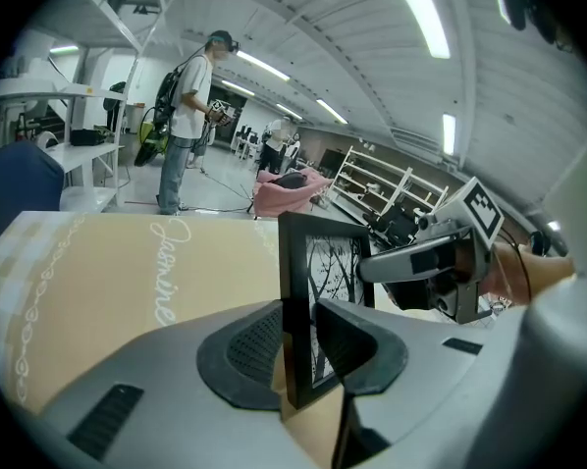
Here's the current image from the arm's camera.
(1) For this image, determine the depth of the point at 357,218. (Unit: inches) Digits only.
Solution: 160.4
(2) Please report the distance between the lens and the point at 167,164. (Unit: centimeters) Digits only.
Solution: 95.1
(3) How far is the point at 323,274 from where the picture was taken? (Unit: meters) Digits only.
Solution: 0.119
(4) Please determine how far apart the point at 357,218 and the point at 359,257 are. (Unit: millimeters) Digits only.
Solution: 4338
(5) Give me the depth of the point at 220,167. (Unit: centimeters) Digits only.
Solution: 334.2
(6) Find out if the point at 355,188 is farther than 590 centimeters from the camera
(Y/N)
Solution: N.
